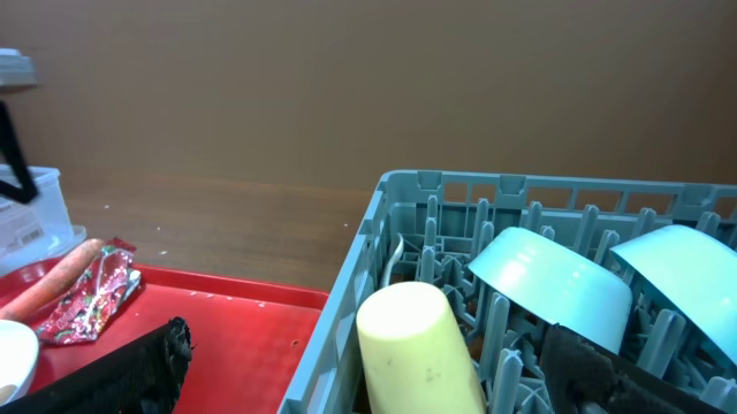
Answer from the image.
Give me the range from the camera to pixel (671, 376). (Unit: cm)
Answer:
26.6 cm.
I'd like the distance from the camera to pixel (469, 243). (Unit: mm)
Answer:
459 mm.
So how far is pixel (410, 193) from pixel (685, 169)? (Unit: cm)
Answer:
41.4 cm.
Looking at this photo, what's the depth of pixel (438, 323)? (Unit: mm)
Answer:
210 mm.
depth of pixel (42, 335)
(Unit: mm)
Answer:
348 mm.
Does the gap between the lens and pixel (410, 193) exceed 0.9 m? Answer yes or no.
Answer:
No.
